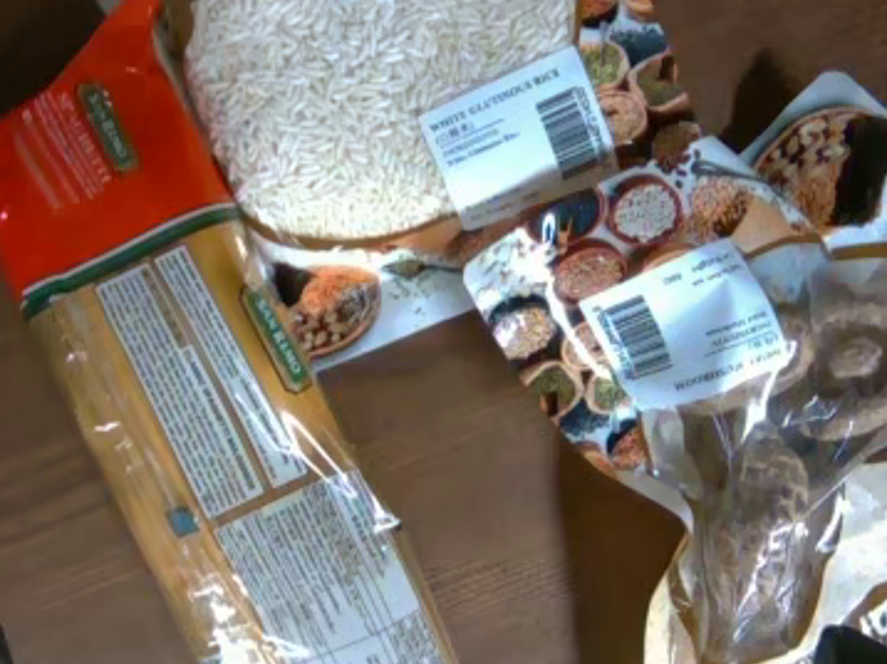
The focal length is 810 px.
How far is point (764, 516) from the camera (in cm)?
22.8
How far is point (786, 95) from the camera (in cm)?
26.0
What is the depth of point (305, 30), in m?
0.235
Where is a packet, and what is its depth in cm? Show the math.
Position in the image: (268, 536)
Opposite edges: (115, 499), (325, 404)
Size in the image = sqrt((325 - 115)^2 + (499 - 404)^2) = 230 px
Actual size ≈ 7.2 cm
Distance from the camera = focal length * actual size / size in the image = 810 * 7.2 / 230 = 25.4 cm
